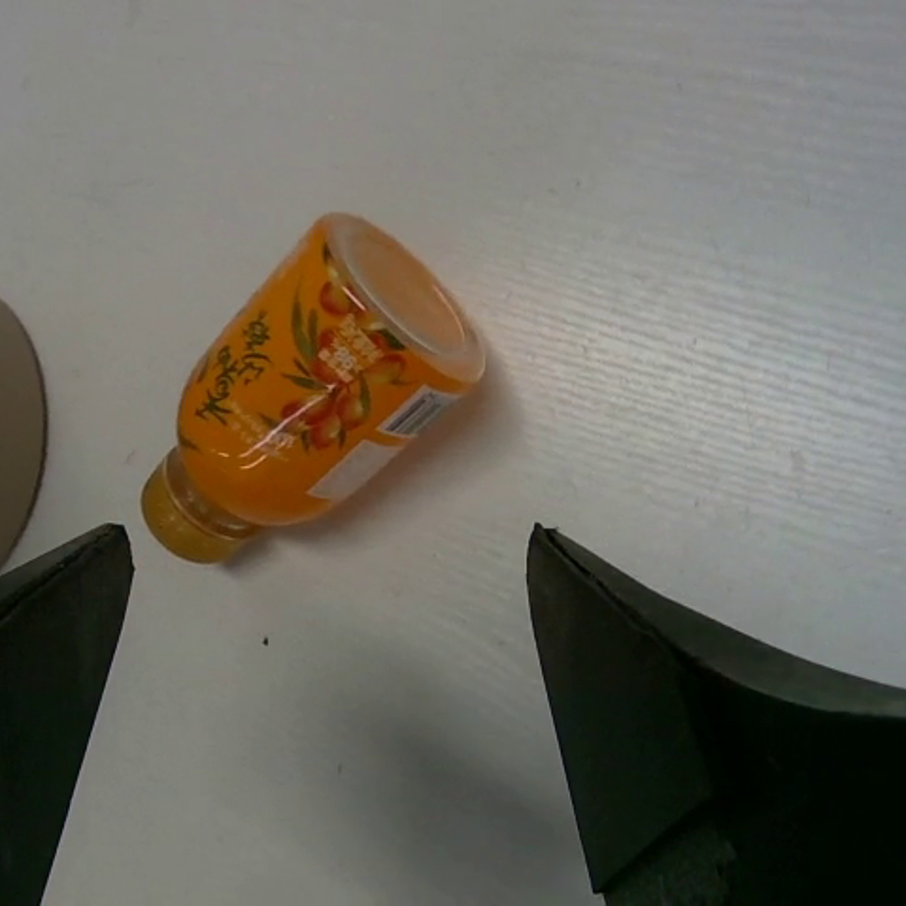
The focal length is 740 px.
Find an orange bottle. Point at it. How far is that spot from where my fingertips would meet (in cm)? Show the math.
Where the fingertips would meet: at (327, 546), depth ≈ 14.9 cm
Orange bottle: at (312, 387), depth ≈ 19.3 cm
Forward = object depth − fingertip depth = 19.3 − 14.9 = 4.4 cm
Right of the fingertips ≈ -0.6 cm
Down from the fingertips ≈ -3.6 cm
Total distance = √(forward² + right² + down²) = √(4.4² + (-0.6)² + (-3.6)²) = 5.7 cm
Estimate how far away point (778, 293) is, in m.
0.211
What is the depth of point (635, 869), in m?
0.093
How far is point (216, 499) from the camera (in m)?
0.227
